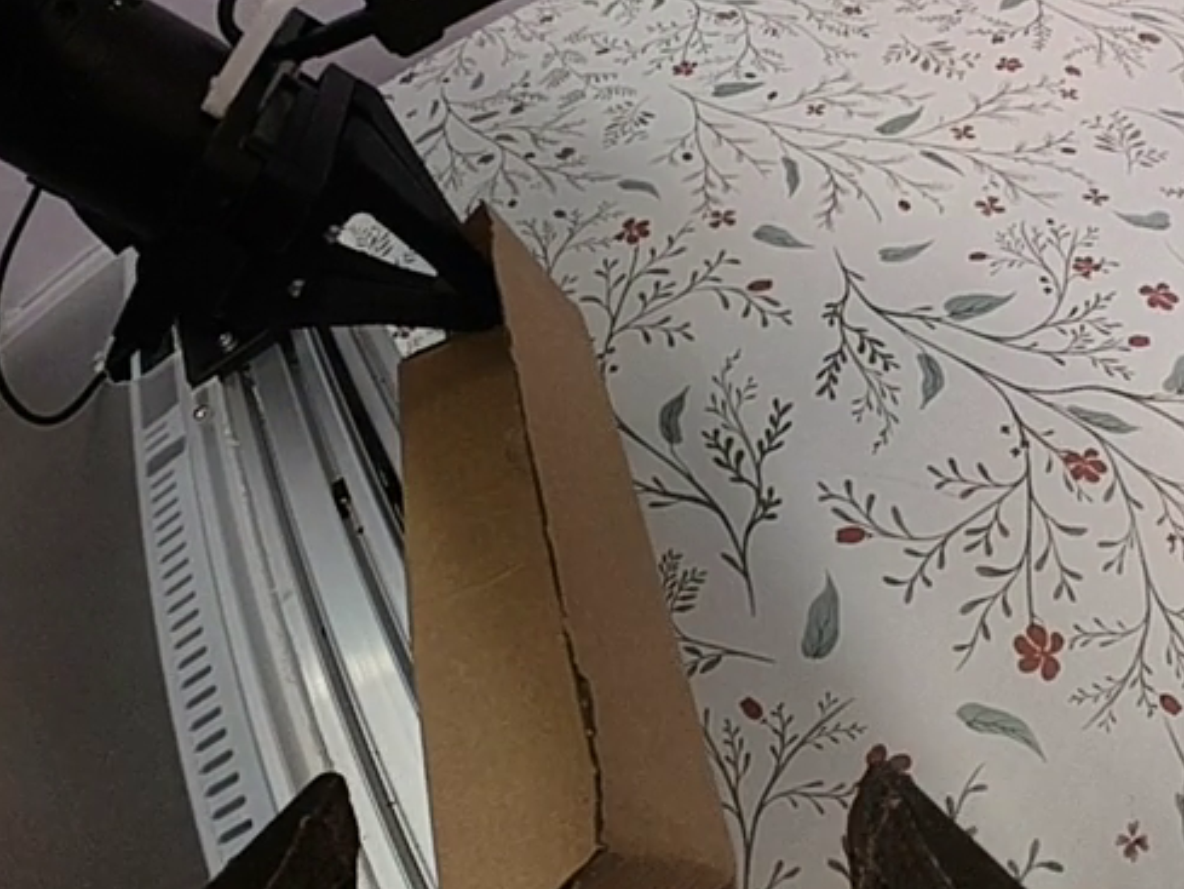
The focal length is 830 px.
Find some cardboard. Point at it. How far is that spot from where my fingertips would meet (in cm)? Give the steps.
Where the fingertips would meet: pixel (601, 813), depth ≈ 9.3 cm
Cardboard: pixel (628, 875), depth ≈ 12.9 cm
Forward = object depth − fingertip depth = 12.9 − 9.3 = 3.6 cm
Right of the fingertips ≈ 0.5 cm
Down from the fingertips ≈ 3.4 cm
Total distance = √(forward² + right² + down²) = √(3.6² + 0.5² + 3.4²) = 5.0 cm
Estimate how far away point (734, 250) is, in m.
0.385
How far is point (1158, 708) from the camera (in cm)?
20.0
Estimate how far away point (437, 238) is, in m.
0.228
